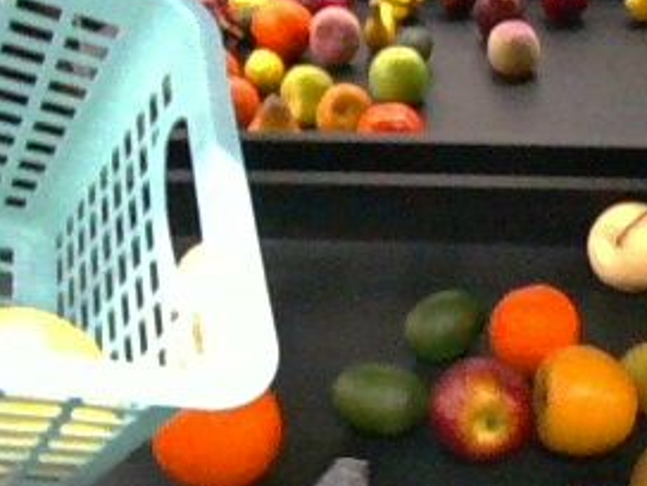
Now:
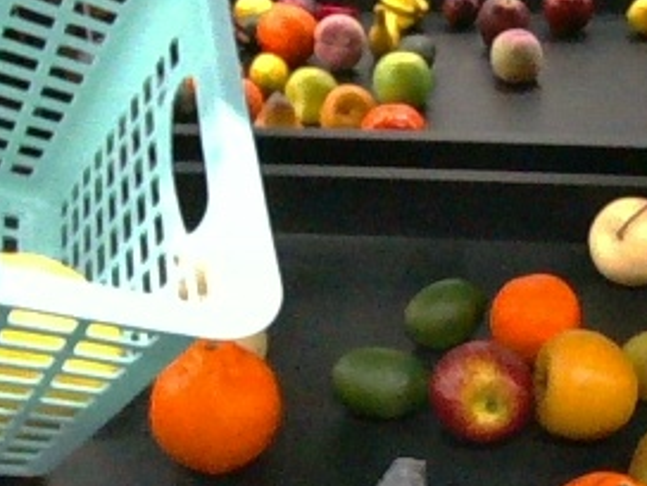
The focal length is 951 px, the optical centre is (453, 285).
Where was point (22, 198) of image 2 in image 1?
[16, 231]
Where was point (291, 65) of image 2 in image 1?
[286, 62]
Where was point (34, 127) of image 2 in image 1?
[27, 161]
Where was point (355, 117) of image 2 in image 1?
[352, 117]
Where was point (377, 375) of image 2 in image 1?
[376, 392]
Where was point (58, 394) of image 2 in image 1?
[55, 453]
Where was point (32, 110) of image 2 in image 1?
[24, 145]
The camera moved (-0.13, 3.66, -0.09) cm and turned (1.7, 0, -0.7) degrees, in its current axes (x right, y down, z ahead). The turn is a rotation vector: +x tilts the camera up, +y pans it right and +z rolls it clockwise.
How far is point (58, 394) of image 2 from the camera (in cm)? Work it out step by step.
Match in image 1: (55, 453)
Lens distortion: small
With the camera's turn undone = (55, 453) rotated by (-1.7, 0, 0.7) degrees = (51, 477)
Disparity in y = 477 - 394 = 83 px
Pixels from centre = 477 - 285 = 192 px
Depth = (focal length * move down - pixels from centre * move ahead) / disparity = (951 * 3.66 - 192 * (-0.09)) / 83 = (3480.66 - (-17.28)) / 83 = 3497.94 / 83 = 42.1 cm
